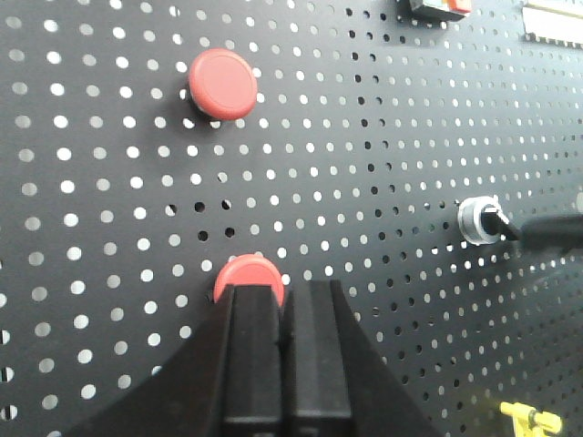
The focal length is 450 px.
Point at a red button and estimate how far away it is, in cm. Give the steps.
Pixel: (248, 277)
Opposite edges: (216, 276), (281, 280)
Apparent size = sqrt((281 - 216)^2 + (280 - 276)^2) = 65 px
Physical size ≈ 3.5 cm
Distance = focal length * physical size / apparent size = 450 * 3.5 / 65 = 24.2 cm
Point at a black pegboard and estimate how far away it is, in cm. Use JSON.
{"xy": [410, 156], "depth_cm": 32.6}
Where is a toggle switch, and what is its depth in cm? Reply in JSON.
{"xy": [480, 220], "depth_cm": 33.3}
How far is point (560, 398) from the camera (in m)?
0.385
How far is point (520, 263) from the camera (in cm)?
38.0
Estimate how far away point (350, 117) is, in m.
0.303
